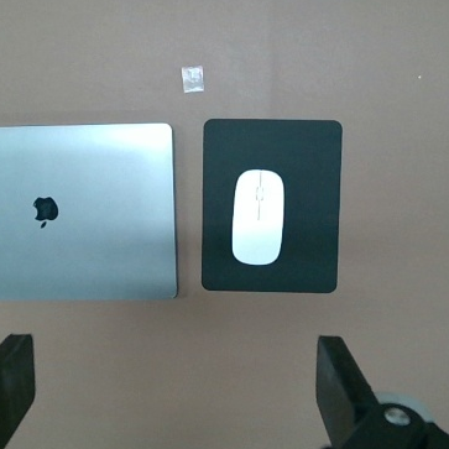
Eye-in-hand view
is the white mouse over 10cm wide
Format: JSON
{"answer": false}

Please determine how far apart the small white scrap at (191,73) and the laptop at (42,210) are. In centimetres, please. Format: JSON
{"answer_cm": 24.3}

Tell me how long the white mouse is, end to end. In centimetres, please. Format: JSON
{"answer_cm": 11.5}

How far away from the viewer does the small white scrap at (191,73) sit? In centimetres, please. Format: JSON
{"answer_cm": 56.6}

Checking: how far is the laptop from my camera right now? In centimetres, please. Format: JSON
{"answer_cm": 57.8}

